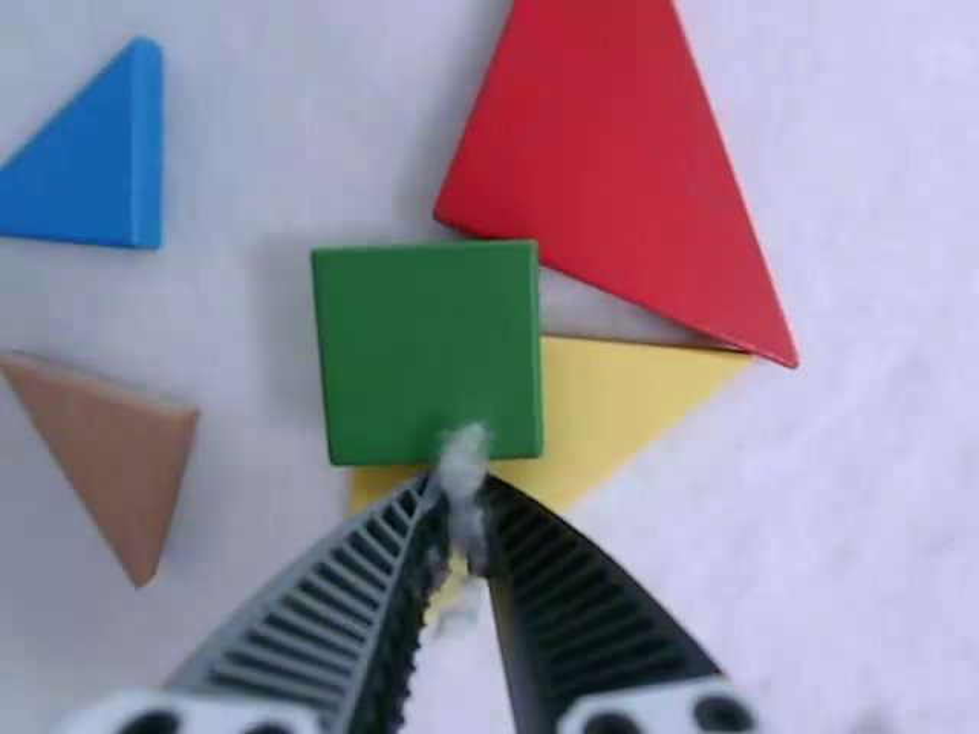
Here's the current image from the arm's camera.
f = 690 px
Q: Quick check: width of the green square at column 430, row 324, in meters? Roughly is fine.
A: 0.03 meters
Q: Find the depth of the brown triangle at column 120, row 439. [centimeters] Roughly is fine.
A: 12 centimeters
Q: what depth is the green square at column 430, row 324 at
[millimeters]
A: 102 millimeters
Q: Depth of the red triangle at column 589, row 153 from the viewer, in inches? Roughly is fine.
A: 4 inches
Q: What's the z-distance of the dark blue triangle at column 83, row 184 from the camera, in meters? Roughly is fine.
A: 0.11 meters
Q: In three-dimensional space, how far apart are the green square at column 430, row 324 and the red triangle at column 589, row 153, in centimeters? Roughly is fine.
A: 4 centimeters
